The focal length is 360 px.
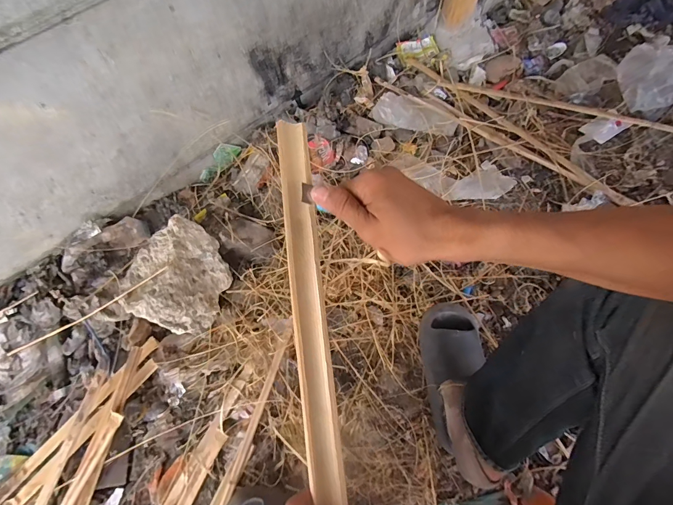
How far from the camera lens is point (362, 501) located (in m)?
0.650

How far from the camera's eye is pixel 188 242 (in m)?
0.766

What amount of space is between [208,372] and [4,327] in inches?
17.69

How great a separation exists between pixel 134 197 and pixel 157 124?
19.5 cm

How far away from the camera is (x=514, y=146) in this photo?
2.931ft

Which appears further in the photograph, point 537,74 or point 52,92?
point 537,74

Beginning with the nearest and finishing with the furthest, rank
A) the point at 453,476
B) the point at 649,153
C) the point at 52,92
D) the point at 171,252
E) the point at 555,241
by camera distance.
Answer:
the point at 555,241
the point at 52,92
the point at 453,476
the point at 171,252
the point at 649,153

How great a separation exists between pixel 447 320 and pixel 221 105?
26.67 inches

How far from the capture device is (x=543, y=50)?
1.009 m

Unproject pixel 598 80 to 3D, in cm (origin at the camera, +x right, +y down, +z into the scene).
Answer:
(68.7, -45.1, 93.6)

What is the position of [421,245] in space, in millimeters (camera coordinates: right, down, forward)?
(71, -6, 299)

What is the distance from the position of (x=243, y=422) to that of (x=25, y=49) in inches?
28.01

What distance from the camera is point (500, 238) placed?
28.6 centimetres

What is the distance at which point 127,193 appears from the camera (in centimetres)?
81.7

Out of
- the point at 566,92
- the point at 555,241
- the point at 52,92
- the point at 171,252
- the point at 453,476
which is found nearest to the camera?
the point at 555,241

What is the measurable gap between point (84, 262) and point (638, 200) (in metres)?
1.230

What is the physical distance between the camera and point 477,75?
1.012m

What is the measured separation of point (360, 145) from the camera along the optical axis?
942mm

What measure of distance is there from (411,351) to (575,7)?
1.126m

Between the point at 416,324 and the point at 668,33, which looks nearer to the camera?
the point at 416,324

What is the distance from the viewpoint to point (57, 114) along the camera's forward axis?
0.608 meters

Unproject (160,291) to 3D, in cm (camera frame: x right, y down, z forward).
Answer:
(-34.9, 7.7, 71.4)

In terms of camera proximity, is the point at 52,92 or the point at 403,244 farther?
the point at 52,92
